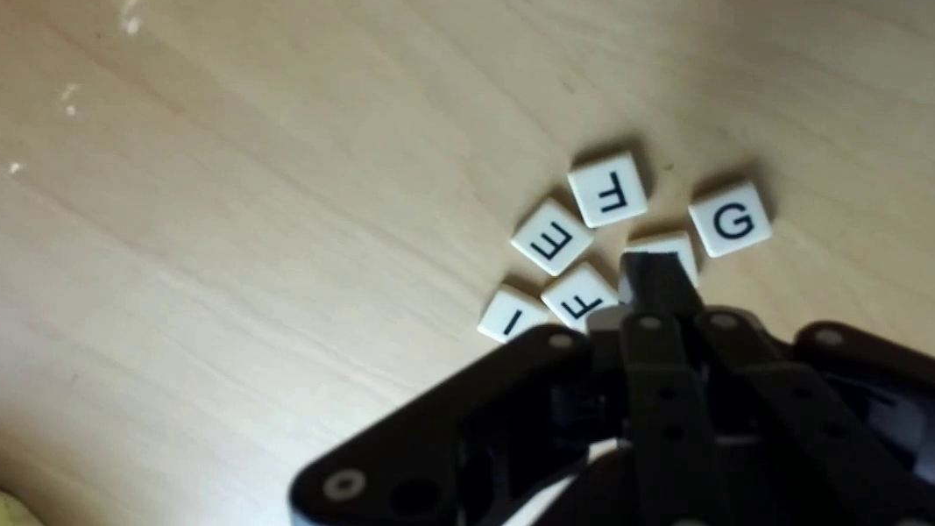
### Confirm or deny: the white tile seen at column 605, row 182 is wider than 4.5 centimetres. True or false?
false

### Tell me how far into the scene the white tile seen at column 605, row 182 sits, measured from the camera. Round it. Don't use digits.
eighteen centimetres

